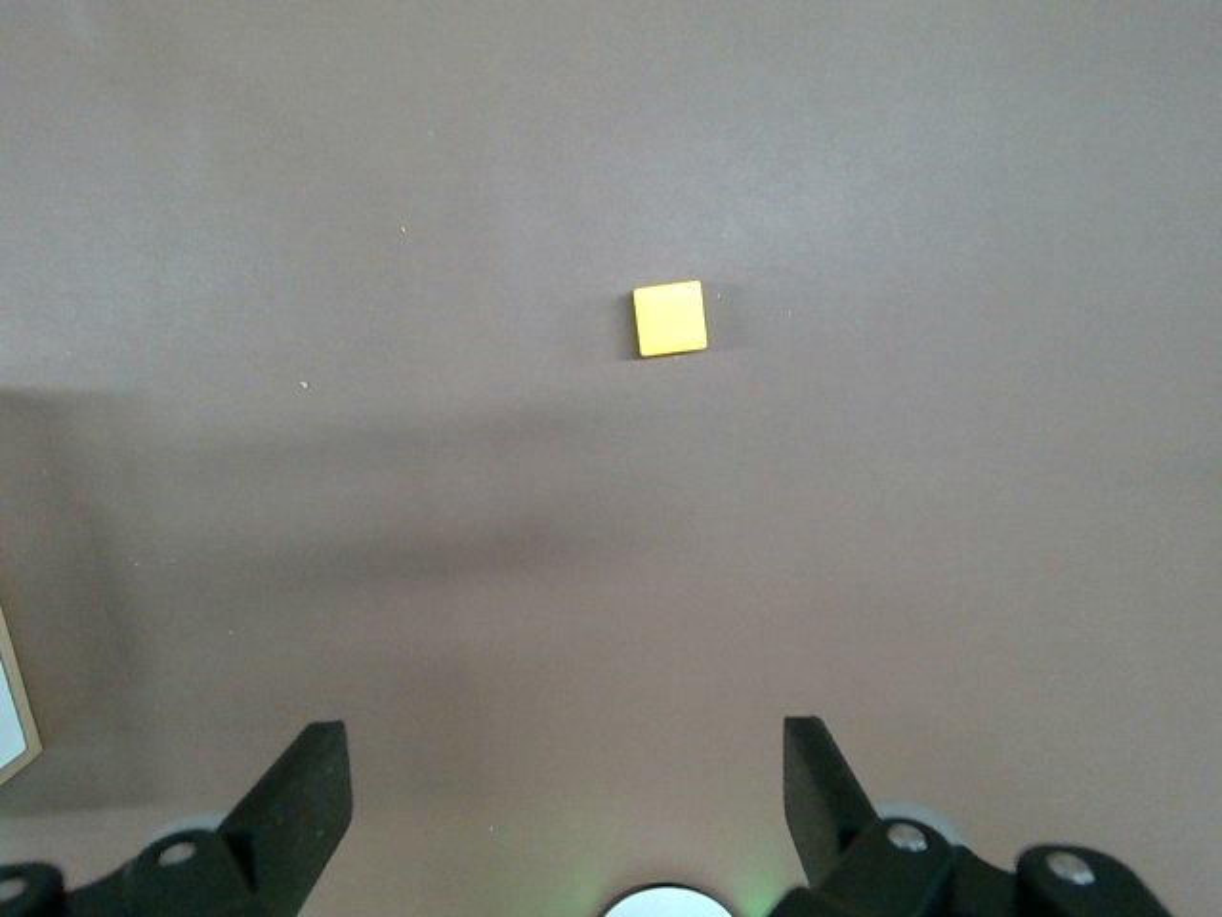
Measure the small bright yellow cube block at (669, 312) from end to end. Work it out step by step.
True size ~ 5.0 cm
Endpoints: (666, 285), (675, 352)
Size in the image = sqrt((675 - 666)**2 + (352 - 285)**2) = 68 px
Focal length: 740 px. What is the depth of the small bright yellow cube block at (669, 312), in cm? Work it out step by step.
Depth = focal length * true size / size in the image = 740 * 5.0 / 68 = 54.4 cm
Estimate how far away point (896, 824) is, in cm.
10.8
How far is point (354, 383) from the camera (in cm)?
61.3
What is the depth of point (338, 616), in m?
0.65
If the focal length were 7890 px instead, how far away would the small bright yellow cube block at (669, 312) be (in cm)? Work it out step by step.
Depth = focal length * true size / size in the image = 7890 * 5.0 / 68 = 580.1 cm
